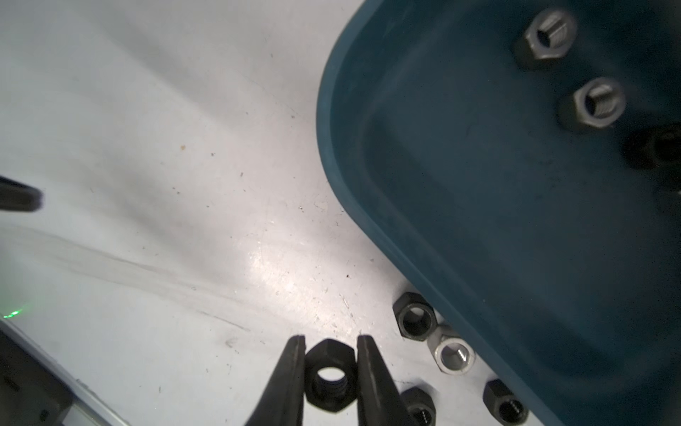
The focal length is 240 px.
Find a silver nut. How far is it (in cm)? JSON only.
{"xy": [590, 108], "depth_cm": 12.9}
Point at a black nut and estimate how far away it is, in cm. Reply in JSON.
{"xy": [415, 314], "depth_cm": 15.5}
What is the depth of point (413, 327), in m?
0.152
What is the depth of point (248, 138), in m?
0.158
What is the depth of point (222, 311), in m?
0.170
